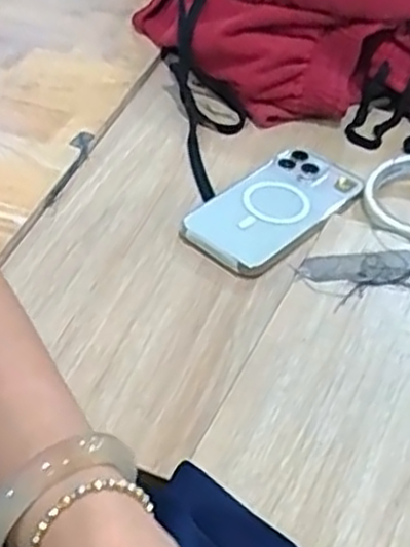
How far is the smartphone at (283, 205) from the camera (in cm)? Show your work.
Edges: (209, 256), (330, 162)
Actual span parallel to the image plane: about 12.7 cm
Span in pixels = sqrt((330 - 209)^2 + (256 - 162)^2) = 153 px
Focal length: about 770 px
Depth = focal length * actual span / span in pixels = 770 * 12.7 / 153 = 63.9 cm
